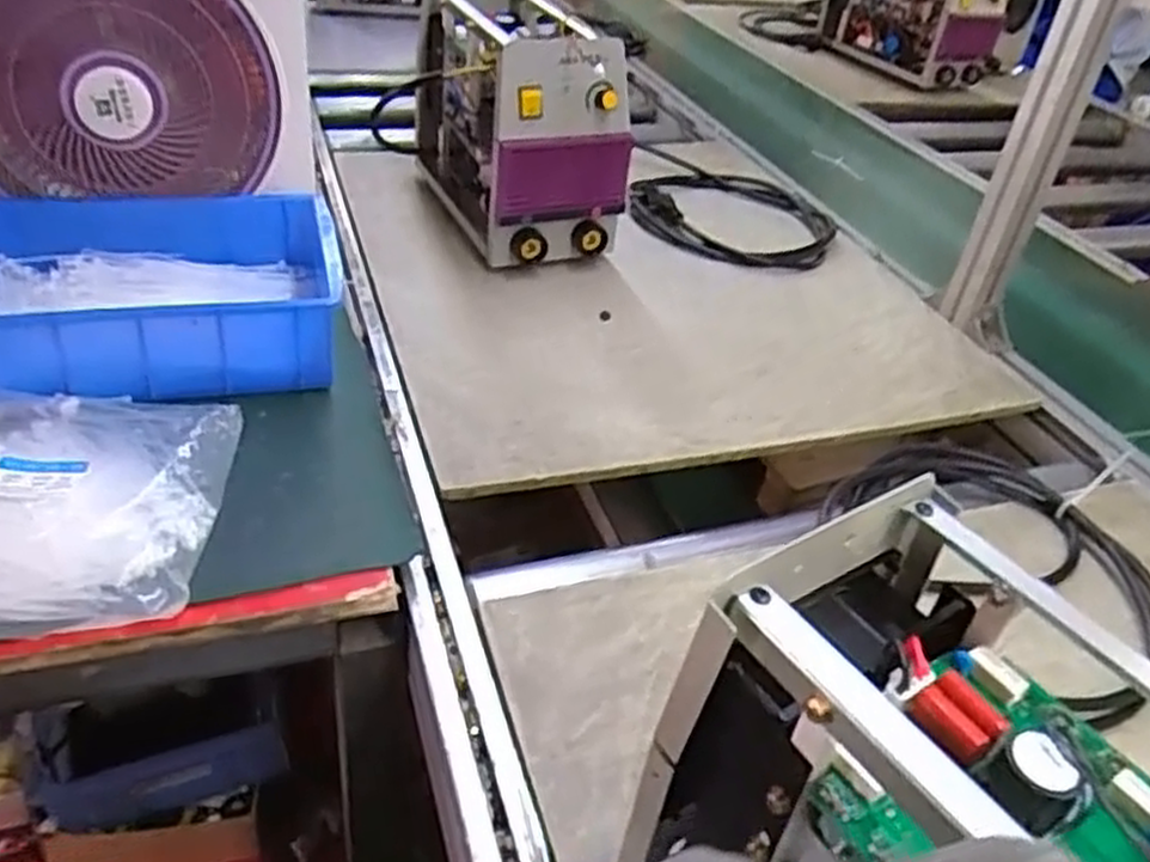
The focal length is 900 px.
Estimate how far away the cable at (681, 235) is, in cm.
117.8
